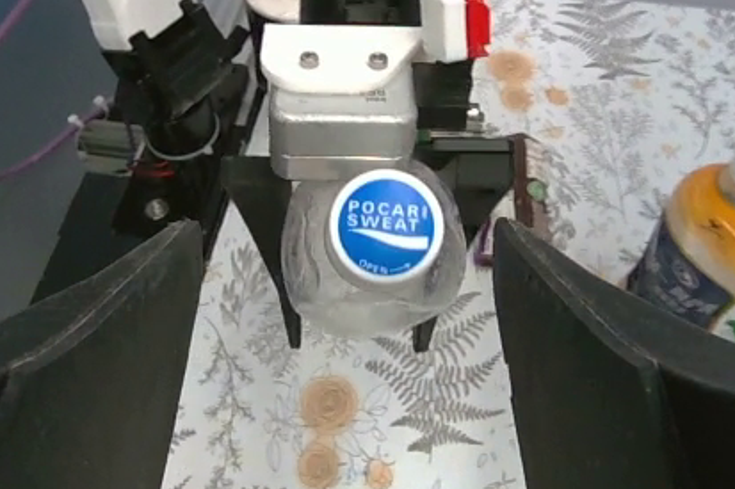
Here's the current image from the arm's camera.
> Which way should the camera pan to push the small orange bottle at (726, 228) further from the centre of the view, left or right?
left
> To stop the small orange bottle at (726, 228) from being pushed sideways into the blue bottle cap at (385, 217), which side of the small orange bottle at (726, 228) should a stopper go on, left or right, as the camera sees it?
left
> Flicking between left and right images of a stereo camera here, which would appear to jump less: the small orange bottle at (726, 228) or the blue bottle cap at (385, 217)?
the small orange bottle
